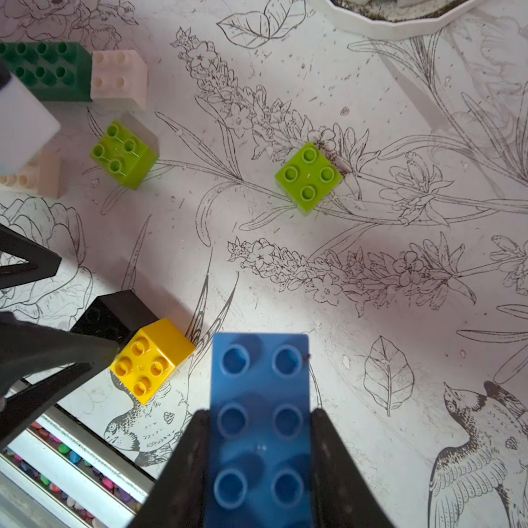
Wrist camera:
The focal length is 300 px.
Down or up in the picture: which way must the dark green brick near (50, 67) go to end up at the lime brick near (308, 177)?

Down.

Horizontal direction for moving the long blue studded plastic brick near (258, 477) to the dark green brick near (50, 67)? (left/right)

Left.

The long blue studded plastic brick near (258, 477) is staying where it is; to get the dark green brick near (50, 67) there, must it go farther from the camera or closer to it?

Closer.

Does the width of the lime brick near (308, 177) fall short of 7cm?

Yep.

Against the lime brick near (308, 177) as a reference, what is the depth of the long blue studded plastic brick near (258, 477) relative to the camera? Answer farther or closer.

Closer.

